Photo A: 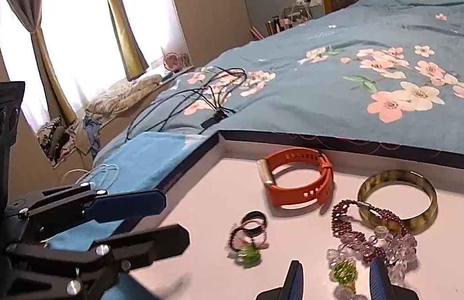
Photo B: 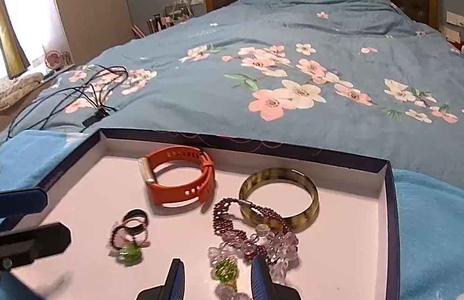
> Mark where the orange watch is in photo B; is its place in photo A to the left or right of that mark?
Right
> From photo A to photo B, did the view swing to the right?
Yes
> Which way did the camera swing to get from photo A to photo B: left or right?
Right
